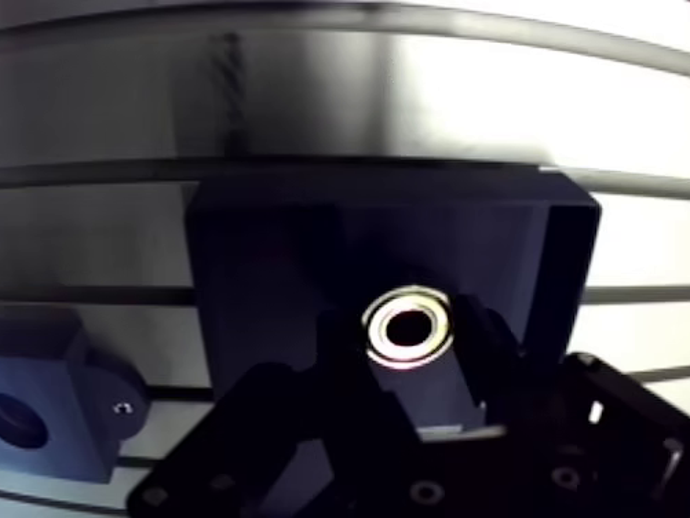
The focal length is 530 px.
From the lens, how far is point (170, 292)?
196mm

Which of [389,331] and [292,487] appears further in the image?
[292,487]

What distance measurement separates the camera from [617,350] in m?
0.22

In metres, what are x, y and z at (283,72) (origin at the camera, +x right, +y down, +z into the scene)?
(-0.019, -0.057, 0.154)

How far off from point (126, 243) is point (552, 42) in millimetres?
166

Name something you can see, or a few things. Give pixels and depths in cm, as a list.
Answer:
- bearing [409, 327]: 18.2 cm
- dark rectangular tray [272, 276]: 18.2 cm

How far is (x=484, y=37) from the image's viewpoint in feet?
0.51

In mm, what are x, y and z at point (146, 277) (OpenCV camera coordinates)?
(-73, 7, 185)

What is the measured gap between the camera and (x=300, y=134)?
6.46 inches

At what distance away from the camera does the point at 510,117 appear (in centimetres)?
16.6

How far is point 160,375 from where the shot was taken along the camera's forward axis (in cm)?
20.8

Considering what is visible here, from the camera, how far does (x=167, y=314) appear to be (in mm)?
194

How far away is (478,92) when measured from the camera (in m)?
0.16

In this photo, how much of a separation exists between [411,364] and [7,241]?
15.9 centimetres

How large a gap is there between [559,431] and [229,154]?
12.6cm

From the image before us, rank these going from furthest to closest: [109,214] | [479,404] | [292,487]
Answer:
[292,487] → [109,214] → [479,404]

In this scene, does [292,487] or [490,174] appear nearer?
[490,174]

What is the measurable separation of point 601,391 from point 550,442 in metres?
0.04
